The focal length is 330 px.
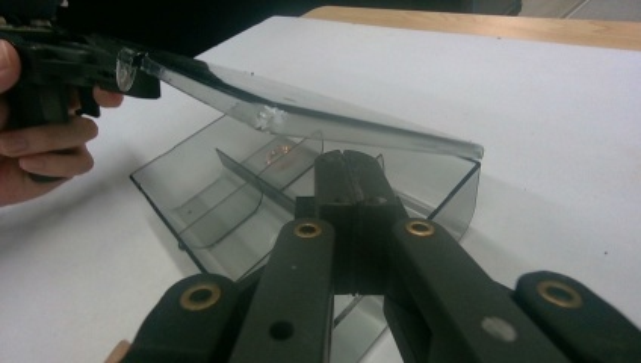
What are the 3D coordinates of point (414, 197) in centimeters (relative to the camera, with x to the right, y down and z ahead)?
(5.8, 1.0, 19.9)

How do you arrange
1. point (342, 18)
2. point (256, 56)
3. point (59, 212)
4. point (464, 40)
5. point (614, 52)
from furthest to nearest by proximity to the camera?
point (342, 18)
point (256, 56)
point (464, 40)
point (59, 212)
point (614, 52)

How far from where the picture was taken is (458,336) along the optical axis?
0.153 ft

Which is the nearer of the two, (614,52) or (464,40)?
(614,52)

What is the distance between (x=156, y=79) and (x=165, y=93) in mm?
275

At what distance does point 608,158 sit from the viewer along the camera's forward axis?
0.624 ft

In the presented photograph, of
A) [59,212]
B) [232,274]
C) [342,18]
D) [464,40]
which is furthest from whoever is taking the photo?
[342,18]

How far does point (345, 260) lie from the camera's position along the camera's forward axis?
85mm

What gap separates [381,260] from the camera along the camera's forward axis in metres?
0.083

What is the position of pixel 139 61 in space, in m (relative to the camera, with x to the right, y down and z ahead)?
(-0.102, -0.068, 0.184)

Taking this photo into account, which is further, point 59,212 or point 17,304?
point 59,212

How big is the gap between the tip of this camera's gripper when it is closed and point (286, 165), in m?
0.151

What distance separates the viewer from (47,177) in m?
0.258

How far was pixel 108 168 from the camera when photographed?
33.3cm

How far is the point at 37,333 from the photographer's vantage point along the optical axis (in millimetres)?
202

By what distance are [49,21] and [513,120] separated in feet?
1.104

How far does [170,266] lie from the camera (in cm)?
21.4

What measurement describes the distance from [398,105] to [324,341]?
262mm

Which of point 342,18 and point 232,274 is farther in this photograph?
point 342,18

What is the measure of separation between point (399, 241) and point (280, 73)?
0.360m

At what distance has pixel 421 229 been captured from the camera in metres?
0.075

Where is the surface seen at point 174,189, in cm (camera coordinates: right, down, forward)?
(-10.9, 0.6, 24.6)

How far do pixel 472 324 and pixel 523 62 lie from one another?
307 mm

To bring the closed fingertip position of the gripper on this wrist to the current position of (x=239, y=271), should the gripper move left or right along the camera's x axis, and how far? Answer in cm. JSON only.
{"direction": "left", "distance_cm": 5.7}

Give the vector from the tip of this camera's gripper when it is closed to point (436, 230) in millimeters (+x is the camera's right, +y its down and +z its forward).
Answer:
(17, 4, -40)

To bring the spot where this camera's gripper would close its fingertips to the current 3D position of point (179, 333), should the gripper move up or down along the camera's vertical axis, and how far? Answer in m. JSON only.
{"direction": "down", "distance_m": 0.016}
